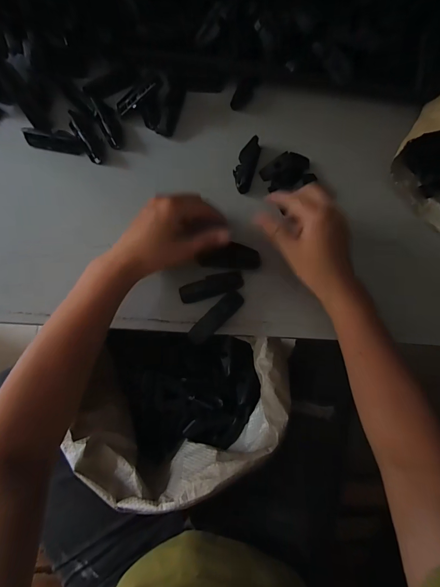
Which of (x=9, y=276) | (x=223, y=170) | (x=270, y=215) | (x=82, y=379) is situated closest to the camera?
(x=82, y=379)

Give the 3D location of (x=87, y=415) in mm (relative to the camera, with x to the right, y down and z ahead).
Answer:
(-183, 169, 450)

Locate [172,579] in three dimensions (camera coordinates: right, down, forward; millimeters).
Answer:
(-53, 317, 360)

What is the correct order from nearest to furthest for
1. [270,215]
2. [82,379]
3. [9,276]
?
[82,379], [270,215], [9,276]

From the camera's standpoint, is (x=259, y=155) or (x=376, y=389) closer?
(x=376, y=389)

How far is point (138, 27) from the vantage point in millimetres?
383

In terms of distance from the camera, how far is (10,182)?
40.2 centimetres

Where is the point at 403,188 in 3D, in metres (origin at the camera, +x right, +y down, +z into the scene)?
(0.228, -0.130, 0.405)

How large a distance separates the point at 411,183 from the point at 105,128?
1.289 ft

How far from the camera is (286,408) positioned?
1.344 ft

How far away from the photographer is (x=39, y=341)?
282 mm

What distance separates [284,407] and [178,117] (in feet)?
1.305

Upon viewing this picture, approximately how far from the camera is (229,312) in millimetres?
378

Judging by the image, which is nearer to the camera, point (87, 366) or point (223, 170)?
point (87, 366)

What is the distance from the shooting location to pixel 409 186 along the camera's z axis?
0.411 meters

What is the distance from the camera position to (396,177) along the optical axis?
1.317 feet

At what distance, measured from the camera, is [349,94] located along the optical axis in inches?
16.69

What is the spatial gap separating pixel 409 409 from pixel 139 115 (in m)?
0.455

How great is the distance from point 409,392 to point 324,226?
0.579ft

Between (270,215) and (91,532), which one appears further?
(91,532)

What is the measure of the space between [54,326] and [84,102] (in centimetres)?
30.1

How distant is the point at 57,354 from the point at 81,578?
358mm

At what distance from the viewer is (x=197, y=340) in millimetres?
363
